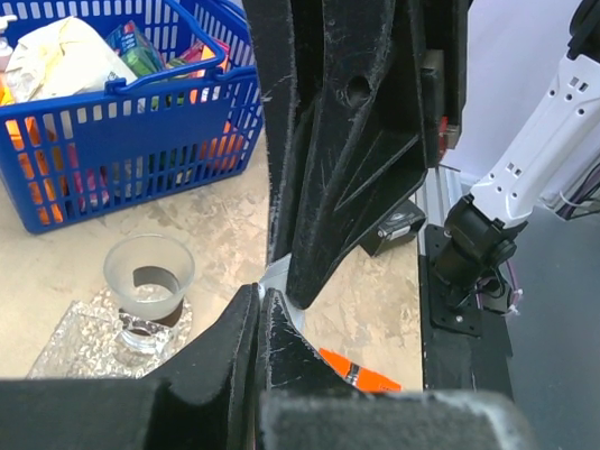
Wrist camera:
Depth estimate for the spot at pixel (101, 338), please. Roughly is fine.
The distance between the lens and the spot at pixel (101, 338) is 0.44 m.
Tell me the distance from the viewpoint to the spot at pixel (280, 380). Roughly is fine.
From where the picture was taken, the spot at pixel (280, 380) is about 0.07 m away.
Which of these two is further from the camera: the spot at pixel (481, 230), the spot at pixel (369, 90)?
In this photo, of the spot at pixel (481, 230) and the spot at pixel (369, 90), the more distant one is the spot at pixel (481, 230).
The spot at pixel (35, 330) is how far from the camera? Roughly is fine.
In camera coordinates, the spot at pixel (35, 330) has a depth of 0.45 m.
